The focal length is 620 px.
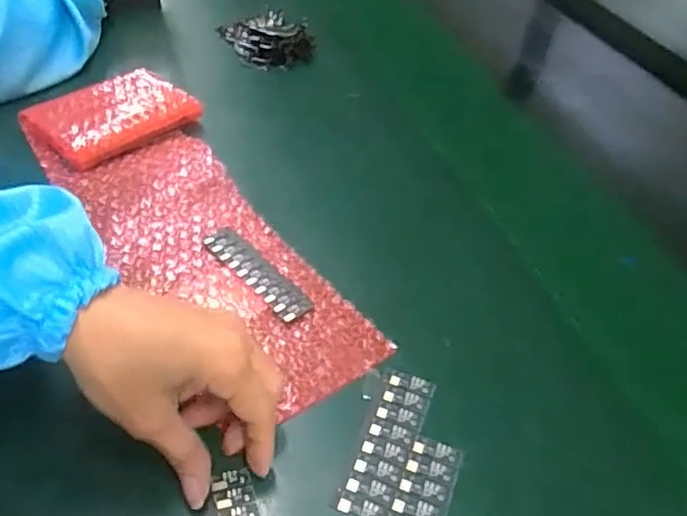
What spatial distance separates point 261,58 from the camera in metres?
0.63

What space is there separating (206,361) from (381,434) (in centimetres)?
11.9

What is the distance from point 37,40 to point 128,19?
160mm

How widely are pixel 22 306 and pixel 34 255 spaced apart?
0.03 m

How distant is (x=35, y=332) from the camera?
0.847 feet

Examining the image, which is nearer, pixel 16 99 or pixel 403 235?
pixel 16 99

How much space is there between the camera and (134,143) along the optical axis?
0.49m

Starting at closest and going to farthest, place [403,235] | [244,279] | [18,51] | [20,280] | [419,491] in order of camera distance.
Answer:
1. [20,280]
2. [419,491]
3. [244,279]
4. [18,51]
5. [403,235]

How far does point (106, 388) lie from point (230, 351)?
0.06m

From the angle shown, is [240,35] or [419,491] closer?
[419,491]

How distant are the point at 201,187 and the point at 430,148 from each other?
1.069ft

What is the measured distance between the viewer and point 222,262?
423 millimetres

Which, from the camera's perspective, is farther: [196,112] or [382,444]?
[196,112]

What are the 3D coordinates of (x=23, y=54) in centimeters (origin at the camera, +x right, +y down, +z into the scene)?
(-29.4, -18.6, 53.4)

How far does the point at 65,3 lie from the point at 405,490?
1.744ft

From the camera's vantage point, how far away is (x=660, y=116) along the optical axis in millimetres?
680

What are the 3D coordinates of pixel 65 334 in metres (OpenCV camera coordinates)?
(-0.126, 0.034, 0.263)

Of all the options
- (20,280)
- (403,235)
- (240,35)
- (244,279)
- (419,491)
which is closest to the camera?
(20,280)

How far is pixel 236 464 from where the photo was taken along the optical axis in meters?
0.32

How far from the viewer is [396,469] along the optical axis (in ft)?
1.08

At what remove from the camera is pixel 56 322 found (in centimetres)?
25.9

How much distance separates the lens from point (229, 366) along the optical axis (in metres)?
0.28

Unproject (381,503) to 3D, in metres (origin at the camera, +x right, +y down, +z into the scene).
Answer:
(0.018, 0.126, 0.317)
